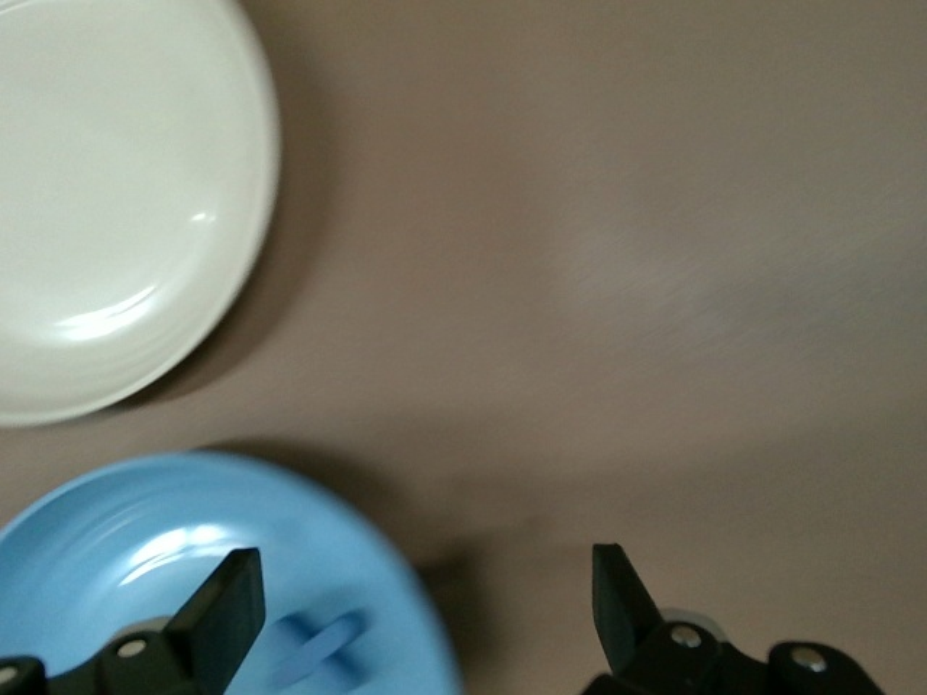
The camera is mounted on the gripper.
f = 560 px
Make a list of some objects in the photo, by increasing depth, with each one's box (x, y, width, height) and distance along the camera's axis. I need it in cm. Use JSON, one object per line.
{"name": "blue plate", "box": [0, 452, 462, 243], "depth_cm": 22.1}
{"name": "white plate", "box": [0, 0, 278, 424], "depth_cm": 23.5}

